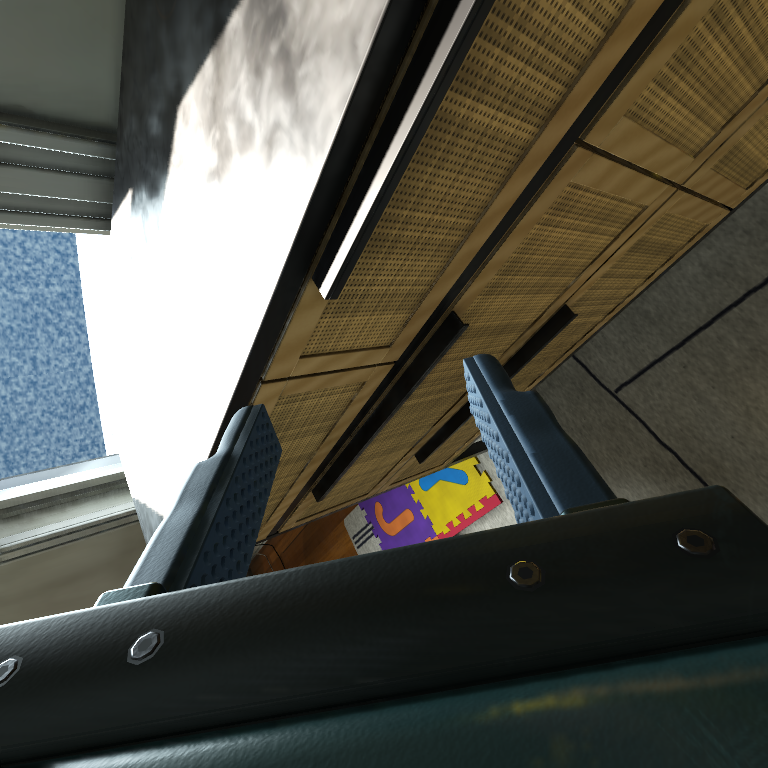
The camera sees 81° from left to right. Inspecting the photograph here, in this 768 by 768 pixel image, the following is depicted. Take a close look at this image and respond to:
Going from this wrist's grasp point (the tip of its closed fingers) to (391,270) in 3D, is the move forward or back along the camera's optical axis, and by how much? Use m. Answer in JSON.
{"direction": "forward", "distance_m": 0.204}

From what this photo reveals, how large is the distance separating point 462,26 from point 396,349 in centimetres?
29.7

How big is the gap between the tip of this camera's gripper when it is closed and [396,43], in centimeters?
17.6

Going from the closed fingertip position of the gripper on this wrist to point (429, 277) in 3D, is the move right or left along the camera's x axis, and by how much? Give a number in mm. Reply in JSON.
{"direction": "right", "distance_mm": 45}

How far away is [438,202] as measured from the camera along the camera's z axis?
31.9 cm

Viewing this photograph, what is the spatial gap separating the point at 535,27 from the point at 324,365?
28.4 cm

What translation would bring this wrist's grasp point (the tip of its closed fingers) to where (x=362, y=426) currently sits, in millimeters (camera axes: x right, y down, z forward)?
(-24, 49, 448)

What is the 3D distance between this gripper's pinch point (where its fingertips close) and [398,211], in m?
0.20

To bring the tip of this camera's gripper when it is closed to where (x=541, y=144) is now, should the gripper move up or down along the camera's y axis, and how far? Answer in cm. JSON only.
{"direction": "up", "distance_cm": 17.7}

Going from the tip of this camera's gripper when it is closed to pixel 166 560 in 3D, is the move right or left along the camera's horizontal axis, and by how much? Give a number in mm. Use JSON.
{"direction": "left", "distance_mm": 39}

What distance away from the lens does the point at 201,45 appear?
33.3cm

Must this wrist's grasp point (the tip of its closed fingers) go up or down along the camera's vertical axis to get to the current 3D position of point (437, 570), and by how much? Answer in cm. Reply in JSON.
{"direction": "down", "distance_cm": 1.7}

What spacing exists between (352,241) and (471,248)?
147 millimetres

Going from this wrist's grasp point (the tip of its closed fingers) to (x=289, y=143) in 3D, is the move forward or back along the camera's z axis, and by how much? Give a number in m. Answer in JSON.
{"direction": "forward", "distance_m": 0.113}

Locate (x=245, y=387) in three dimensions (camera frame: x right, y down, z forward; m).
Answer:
(-0.118, 0.003, 0.383)

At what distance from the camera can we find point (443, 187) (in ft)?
1.01

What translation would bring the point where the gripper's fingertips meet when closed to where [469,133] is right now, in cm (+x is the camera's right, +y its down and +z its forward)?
(5.9, -16.4, 12.8)

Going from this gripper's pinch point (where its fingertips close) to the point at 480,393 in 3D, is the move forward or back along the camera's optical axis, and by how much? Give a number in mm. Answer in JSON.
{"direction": "back", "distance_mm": 29}

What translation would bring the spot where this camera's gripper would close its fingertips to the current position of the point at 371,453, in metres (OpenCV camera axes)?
(-0.015, 0.107, 0.586)

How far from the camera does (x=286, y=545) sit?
7.865 feet
